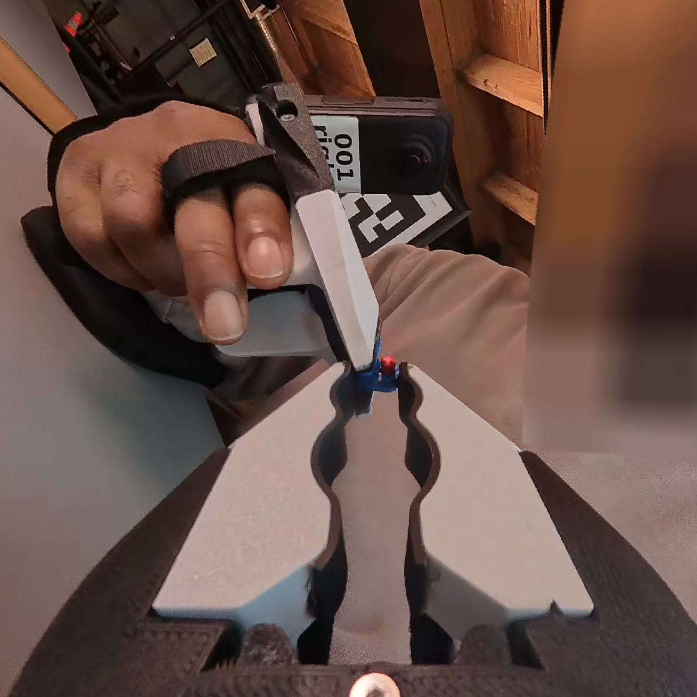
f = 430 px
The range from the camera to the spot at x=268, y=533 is seven centimetres.
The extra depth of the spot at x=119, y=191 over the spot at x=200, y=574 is eleven centimetres.
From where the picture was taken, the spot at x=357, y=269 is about fifteen centimetres away.
